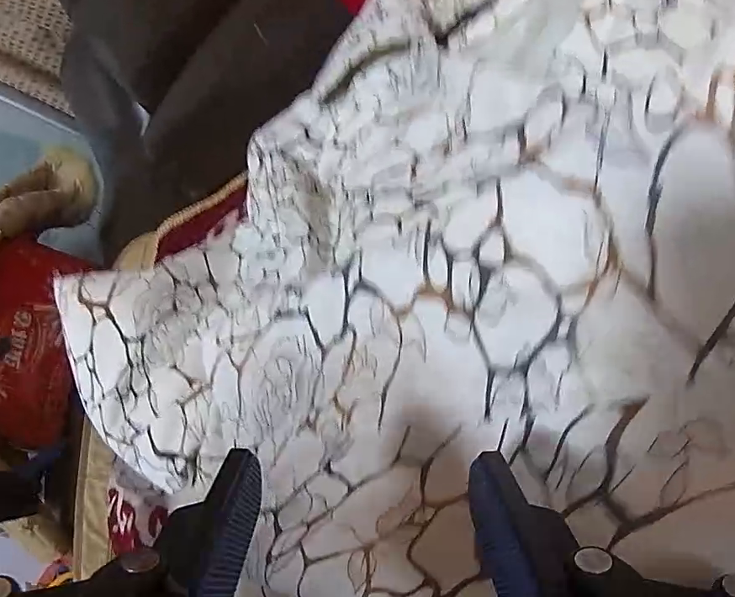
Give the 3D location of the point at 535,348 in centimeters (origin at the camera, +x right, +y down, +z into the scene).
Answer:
(3.9, 1.1, 11.6)

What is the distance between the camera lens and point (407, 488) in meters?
0.130

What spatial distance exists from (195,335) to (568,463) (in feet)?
0.725

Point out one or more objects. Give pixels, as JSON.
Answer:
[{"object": "beige quilt", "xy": [573, 292]}]

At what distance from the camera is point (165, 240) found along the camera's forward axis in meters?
0.628

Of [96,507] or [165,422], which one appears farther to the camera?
[96,507]

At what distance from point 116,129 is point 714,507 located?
0.934m

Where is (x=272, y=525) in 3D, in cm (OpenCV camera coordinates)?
(-3.3, 8.0, 16.9)

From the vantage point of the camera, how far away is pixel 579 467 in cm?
9.7

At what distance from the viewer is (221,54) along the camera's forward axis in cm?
52.5

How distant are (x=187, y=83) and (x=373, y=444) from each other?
0.586m

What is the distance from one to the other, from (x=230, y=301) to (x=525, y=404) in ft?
0.592

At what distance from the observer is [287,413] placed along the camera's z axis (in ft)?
0.608

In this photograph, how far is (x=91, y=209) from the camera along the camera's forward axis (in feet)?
2.510

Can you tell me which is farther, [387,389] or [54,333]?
[54,333]

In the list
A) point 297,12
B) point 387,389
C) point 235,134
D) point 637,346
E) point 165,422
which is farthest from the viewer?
point 235,134

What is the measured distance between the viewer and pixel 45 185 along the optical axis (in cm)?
71.7

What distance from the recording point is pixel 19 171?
3.017 feet
